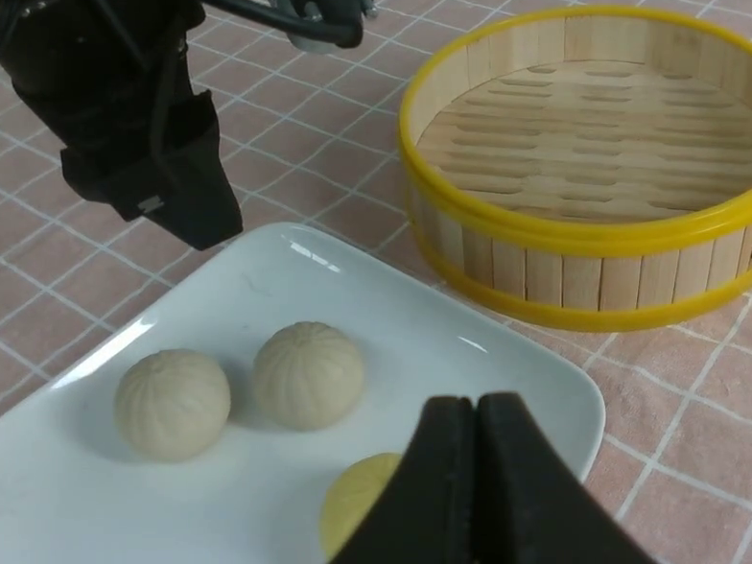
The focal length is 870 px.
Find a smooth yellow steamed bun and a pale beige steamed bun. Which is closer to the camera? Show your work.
Smooth yellow steamed bun: pixel (356, 489), depth ≈ 33.8 cm
Pale beige steamed bun: pixel (173, 393), depth ≈ 38.2 cm
Compare the depths: 33.8 < 38.2
Closer: smooth yellow steamed bun
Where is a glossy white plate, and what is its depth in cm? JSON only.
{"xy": [40, 496], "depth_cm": 39.2}
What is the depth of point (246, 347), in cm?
45.7
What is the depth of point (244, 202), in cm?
59.1
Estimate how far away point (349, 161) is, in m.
0.612
